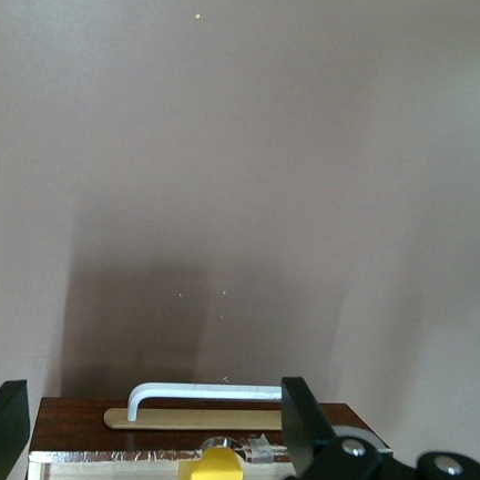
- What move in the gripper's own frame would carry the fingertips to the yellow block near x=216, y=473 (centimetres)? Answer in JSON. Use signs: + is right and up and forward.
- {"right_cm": 4.3, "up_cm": -18.5, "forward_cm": 19.9}
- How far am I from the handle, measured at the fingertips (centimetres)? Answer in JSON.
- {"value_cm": 24.8}
